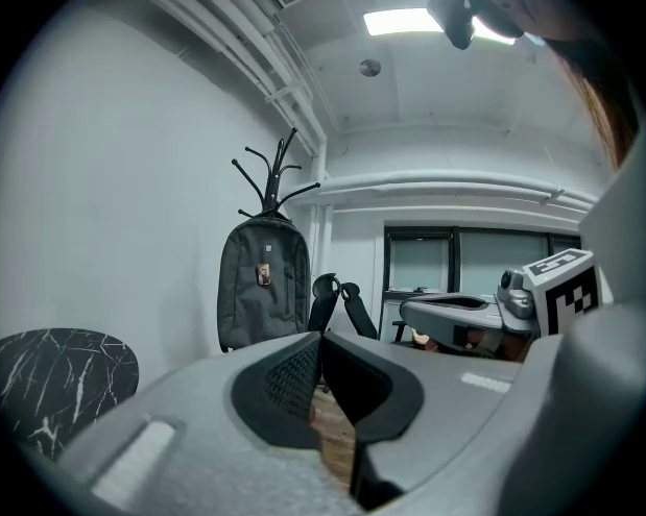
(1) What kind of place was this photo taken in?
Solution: An indoor room with white walls
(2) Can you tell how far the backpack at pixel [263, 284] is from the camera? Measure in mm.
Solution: 512 millimeters.
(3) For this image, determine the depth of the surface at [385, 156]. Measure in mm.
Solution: 1671 millimeters.
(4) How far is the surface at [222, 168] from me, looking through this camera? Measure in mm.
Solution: 1046 millimeters.
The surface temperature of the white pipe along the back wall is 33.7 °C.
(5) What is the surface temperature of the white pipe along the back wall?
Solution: The surface temperature of the pipe is 33.7 °C.
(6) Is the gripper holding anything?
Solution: No, it looks empty
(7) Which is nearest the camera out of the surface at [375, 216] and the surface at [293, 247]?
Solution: The surface at [293, 247].
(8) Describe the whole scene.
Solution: A wide, fisheye view shows a white-walled room with pipes running along the walls and a bright light on the ceiling. A dark bag hangs from a black coat stand, and a round black surface with white veins is at the left. Grey equipment fills the foreground, and a block with a black and white pattern is at the right in front of dark-framed windows or panels.
